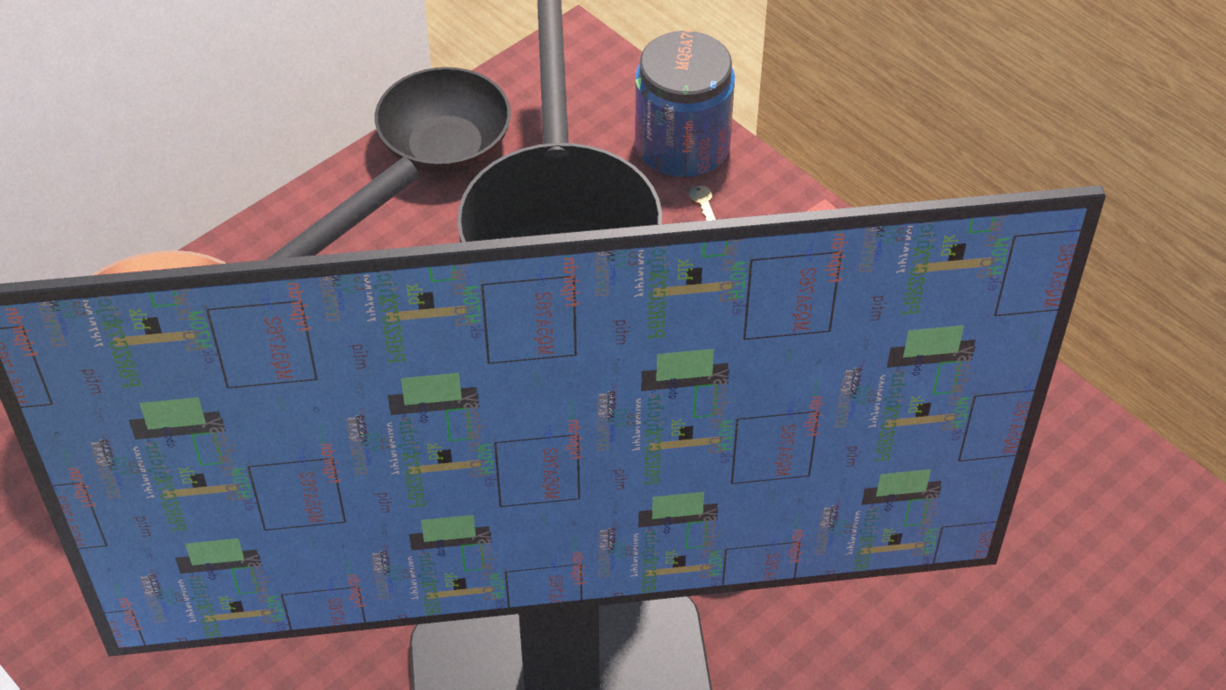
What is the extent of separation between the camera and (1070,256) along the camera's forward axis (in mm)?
1062

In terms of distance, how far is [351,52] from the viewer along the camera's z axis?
83.80 inches

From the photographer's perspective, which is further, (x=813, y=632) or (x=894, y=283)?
(x=813, y=632)

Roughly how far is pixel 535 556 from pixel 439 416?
170mm

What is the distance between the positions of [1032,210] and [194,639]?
620 millimetres

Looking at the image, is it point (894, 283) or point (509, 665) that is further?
point (509, 665)

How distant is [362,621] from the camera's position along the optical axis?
127.7 centimetres

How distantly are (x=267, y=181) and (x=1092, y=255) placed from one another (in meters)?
0.910

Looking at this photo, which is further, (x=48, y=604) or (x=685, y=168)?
(x=685, y=168)

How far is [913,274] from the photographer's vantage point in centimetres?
105.9

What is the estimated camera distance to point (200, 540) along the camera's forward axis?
1179 millimetres

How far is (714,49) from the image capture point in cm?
169.2

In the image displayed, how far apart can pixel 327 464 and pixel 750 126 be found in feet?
5.269

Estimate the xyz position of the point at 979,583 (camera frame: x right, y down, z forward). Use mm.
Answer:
(283, 184, 1477)

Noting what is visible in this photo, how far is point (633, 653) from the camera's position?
1.427 meters

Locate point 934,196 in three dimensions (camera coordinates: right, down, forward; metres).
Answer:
(0.357, -0.165, 2.120)

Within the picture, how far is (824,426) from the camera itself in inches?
45.82

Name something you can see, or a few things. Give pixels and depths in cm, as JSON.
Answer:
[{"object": "bowl", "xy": [443, 118], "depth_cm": 178.4}, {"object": "key", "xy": [702, 200], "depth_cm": 172.2}]
